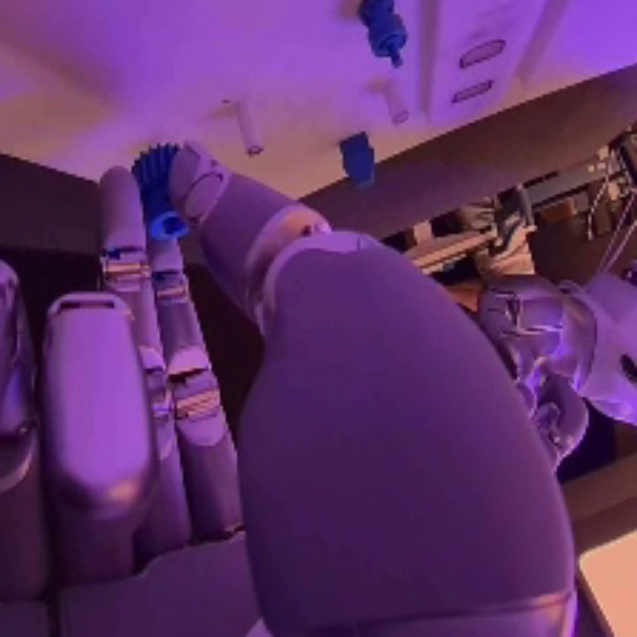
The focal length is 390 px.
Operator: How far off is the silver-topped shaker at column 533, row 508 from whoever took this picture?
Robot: I don't see the silver-topped shaker anywhere in the frame.
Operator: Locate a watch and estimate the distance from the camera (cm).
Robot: The camera can't see the watch from here.
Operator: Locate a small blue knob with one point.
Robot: column 381, row 18
